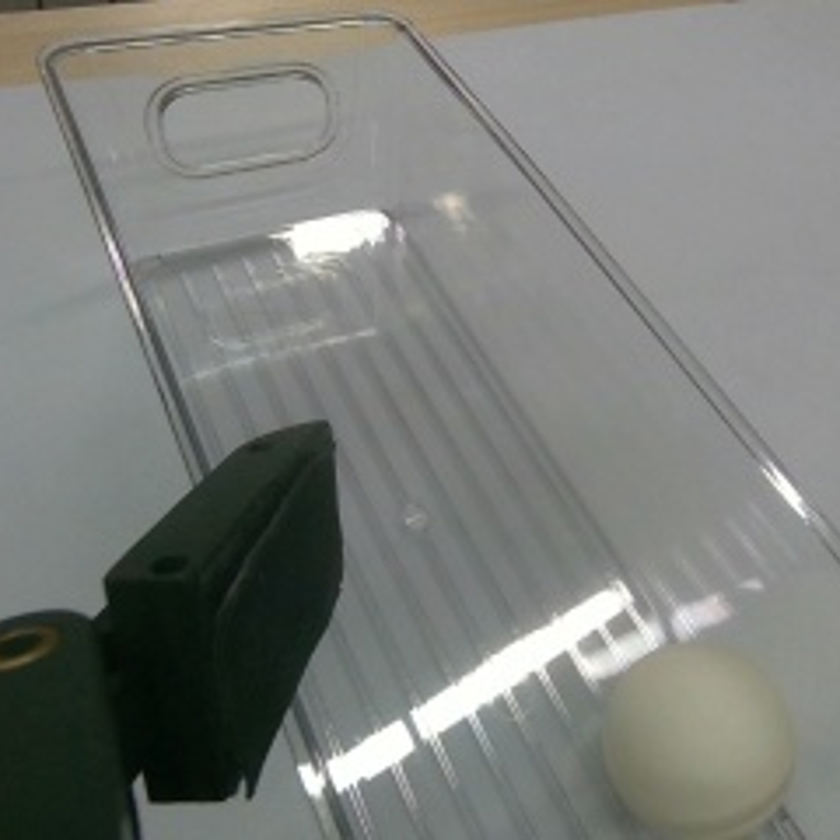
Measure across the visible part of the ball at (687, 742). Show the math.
Physical span ~ 3.9 cm
Opposite edges: (600, 742), (792, 742)
Span in pixels = 792 - 600 = 192 px
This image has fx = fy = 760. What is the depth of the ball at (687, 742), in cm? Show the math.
Distance from the camera = focal length * physical span / span in pixels = 760 * 3.9 / 192 = 15.4 cm
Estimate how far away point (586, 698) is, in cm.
18.9
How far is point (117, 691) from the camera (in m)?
0.07
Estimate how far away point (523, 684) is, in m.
0.19
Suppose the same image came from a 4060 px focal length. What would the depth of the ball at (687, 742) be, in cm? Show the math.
Distance from the camera = focal length * physical span / span in pixels = 4060 * 3.9 / 192 = 82.5 cm
